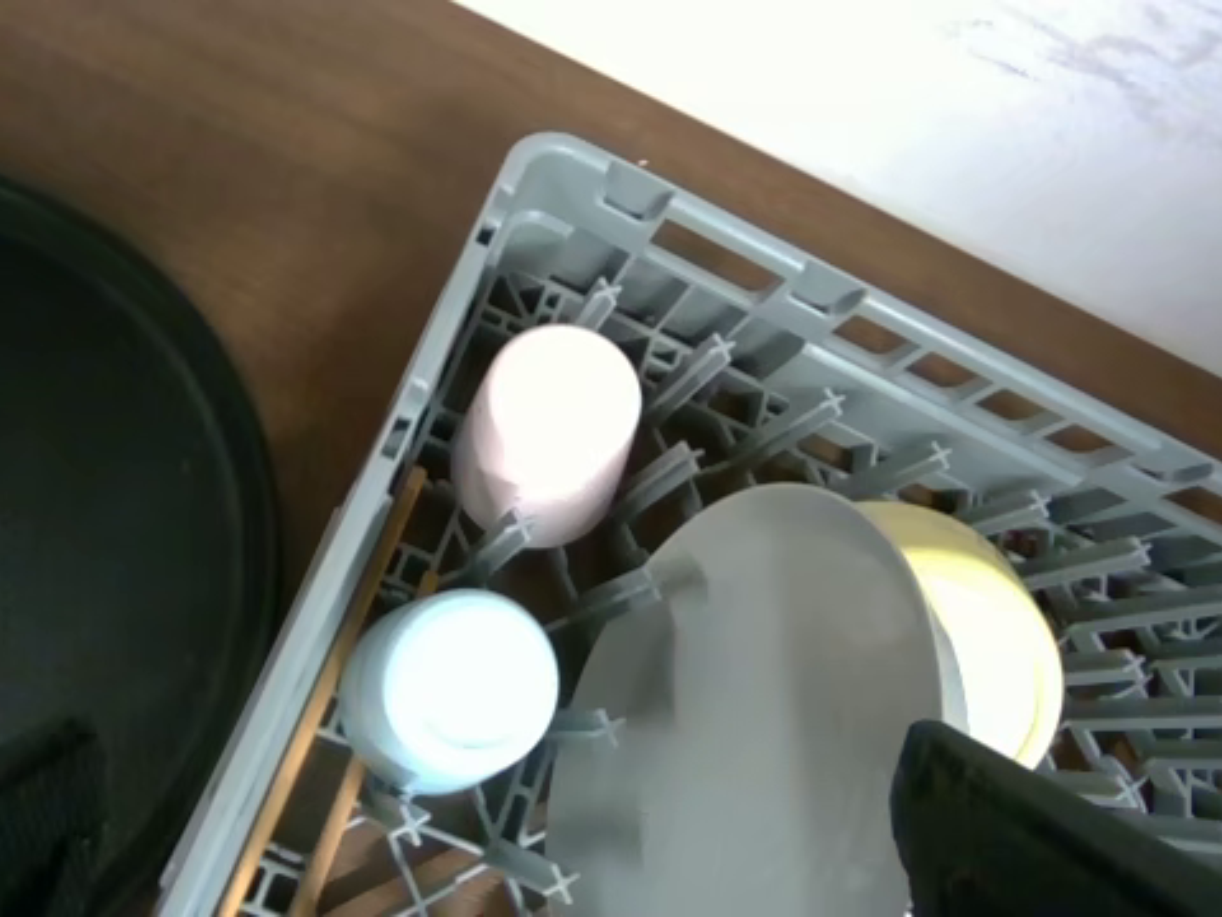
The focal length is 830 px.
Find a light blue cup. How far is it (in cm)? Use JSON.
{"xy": [449, 689], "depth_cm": 25.5}
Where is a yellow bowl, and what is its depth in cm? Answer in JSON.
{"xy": [1001, 635], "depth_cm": 27.0}
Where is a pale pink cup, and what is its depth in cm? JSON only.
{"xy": [551, 426], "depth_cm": 29.8}
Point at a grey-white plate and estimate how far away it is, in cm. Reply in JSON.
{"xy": [759, 689], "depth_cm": 27.7}
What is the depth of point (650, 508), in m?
0.403
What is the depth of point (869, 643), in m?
0.244
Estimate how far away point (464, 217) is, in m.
0.447
